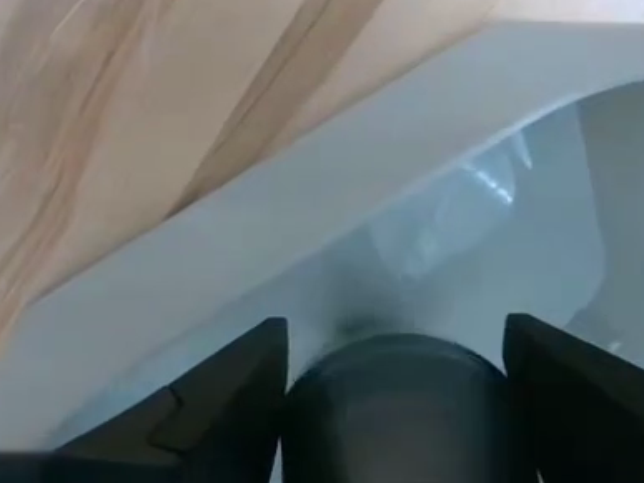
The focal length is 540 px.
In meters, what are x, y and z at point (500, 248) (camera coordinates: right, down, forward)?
(0.061, 0.003, 0.181)

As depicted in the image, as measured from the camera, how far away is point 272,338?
93 millimetres

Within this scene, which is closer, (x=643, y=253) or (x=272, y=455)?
(x=272, y=455)

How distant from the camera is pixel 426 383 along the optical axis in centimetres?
8.0

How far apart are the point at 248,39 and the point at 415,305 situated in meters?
0.101

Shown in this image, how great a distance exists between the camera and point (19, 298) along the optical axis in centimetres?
14.4

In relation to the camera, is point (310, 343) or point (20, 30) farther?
point (310, 343)

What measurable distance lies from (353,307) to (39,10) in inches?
4.58

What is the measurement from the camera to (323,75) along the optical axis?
0.455 feet

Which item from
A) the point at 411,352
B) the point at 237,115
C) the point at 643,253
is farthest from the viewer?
the point at 643,253

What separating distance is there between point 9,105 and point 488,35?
0.379 feet

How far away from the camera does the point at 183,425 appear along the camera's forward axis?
64mm

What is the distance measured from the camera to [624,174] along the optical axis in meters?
0.158

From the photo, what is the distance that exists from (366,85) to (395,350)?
0.084 m

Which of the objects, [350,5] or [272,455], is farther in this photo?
[350,5]

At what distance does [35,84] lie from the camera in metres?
0.121

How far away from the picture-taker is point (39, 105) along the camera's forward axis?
12.3 cm

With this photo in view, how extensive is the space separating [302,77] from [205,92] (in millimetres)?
24

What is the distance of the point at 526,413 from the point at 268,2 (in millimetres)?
104

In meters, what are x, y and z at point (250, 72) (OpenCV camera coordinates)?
(-0.017, -0.042, 0.133)

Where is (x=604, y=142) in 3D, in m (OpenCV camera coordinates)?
(0.086, -0.030, 0.157)

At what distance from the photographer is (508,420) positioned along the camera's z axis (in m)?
0.083

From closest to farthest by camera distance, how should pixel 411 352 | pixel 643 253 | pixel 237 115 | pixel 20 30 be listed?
pixel 411 352, pixel 20 30, pixel 237 115, pixel 643 253
